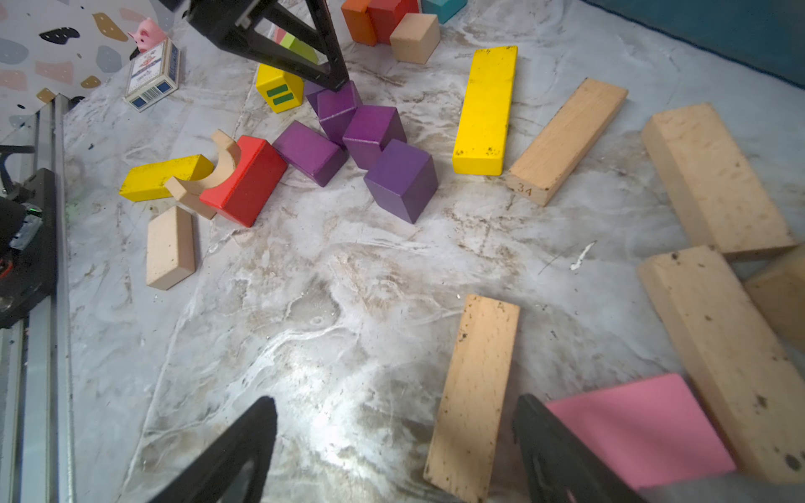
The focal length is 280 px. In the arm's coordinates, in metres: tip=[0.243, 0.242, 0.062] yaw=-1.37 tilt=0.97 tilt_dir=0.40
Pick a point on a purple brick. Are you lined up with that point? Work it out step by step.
Purple brick: at (401, 180)
Where the gripper would land if lowered straight down: (425, 410)
Error right in the picture ≈ -0.003 m
Error up in the picture ≈ 0.105 m
Picture right, in the arm's axes = (cos(yaw), sin(yaw)) = (cos(-1.37), sin(-1.37)) = (0.199, -0.980)
Picture up, in the arm's axes = (-sin(yaw), cos(yaw)) = (0.980, 0.199)
Move = error right * picture right + error up * picture up = -0.003 * (0.199, -0.980) + 0.105 * (0.980, 0.199) = (0.102, 0.024) m
Goal = tip + move = (0.243, 0.242) + (0.102, 0.024) = (0.345, 0.266) m
Length of the move = sqrt(0.102^2 + 0.024^2) = 0.105 m
Lined up (within 0.02 m)? 0.105 >= 0.02, so no
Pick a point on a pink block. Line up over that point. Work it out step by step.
Pink block: at (641, 423)
Where the gripper would land if lowered straight down: (425, 410)
Error right in the picture ≈ 0.082 m
Error up in the picture ≈ -0.002 m
Picture right, in the arm's axes = (cos(yaw), sin(yaw)) = (cos(-1.37), sin(-1.37)) = (0.199, -0.980)
Picture up, in the arm's axes = (-sin(yaw), cos(yaw)) = (0.980, 0.199)
Move = error right * picture right + error up * picture up = 0.082 * (0.199, -0.980) + (-0.002) * (0.980, 0.199) = (0.014, -0.081) m
Goal = tip + move = (0.243, 0.242) + (0.014, -0.081) = (0.257, 0.161) m
Length of the move = sqrt(0.014^2 + (-0.081)^2) = 0.082 m
Already lined up (within 0.02 m)? 0.082 >= 0.02, so no
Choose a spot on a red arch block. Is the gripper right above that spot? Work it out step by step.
Red arch block: at (239, 198)
Where the gripper would land if lowered straight down: (425, 410)
Error right in the picture ≈ -0.126 m
Error up in the picture ≈ 0.125 m
Picture right, in the arm's axes = (cos(yaw), sin(yaw)) = (cos(-1.37), sin(-1.37)) = (0.199, -0.980)
Picture up, in the arm's axes = (-sin(yaw), cos(yaw)) = (0.980, 0.199)
Move = error right * picture right + error up * picture up = -0.126 * (0.199, -0.980) + 0.125 * (0.980, 0.199) = (0.097, 0.148) m
Goal = tip + move = (0.243, 0.242) + (0.097, 0.148) = (0.340, 0.390) m
Length of the move = sqrt(0.097^2 + 0.148^2) = 0.177 m
Lined up (within 0.02 m)? 0.177 >= 0.02, so no
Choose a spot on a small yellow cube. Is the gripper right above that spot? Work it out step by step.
Small yellow cube: at (281, 88)
Where the gripper would land if lowered straight down: (425, 410)
Error right in the picture ≈ -0.112 m
Error up in the picture ≈ 0.228 m
Picture right, in the arm's axes = (cos(yaw), sin(yaw)) = (cos(-1.37), sin(-1.37)) = (0.199, -0.980)
Picture up, in the arm's axes = (-sin(yaw), cos(yaw)) = (0.980, 0.199)
Move = error right * picture right + error up * picture up = -0.112 * (0.199, -0.980) + 0.228 * (0.980, 0.199) = (0.201, 0.155) m
Goal = tip + move = (0.243, 0.242) + (0.201, 0.155) = (0.444, 0.397) m
Length of the move = sqrt(0.201^2 + 0.155^2) = 0.254 m
Lined up (within 0.02 m)? 0.254 >= 0.02, so no
